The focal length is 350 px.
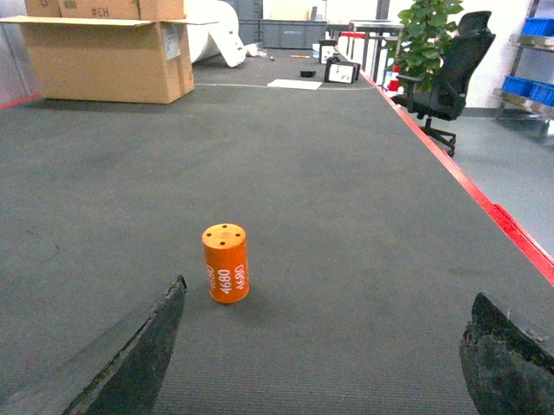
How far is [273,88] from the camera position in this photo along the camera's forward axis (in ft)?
4.673

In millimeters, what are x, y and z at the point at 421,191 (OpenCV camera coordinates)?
(261, -45, 659)

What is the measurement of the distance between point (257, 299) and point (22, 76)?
134.6cm

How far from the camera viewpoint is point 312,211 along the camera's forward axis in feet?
1.901

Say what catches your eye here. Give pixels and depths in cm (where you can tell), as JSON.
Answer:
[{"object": "orange cap", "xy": [226, 262], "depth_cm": 36.3}, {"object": "black office chair", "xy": [446, 73]}, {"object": "potted plant", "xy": [424, 39]}]

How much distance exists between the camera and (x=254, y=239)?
1.657 feet

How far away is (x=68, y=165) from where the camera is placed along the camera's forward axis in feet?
2.381

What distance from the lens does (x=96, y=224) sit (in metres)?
0.532

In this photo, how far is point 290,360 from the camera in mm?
336

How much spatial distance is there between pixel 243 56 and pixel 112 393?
213.4 cm

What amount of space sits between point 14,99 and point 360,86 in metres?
1.312

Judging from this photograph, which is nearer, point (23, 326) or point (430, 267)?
point (23, 326)

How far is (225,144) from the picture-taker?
852mm

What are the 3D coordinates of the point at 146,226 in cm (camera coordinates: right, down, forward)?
(-20.7, 1.7, 53.0)

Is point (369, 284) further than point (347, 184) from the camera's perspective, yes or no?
No

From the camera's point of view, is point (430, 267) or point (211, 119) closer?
point (430, 267)

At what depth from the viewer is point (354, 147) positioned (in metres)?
0.858

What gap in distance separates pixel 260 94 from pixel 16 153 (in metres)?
0.812
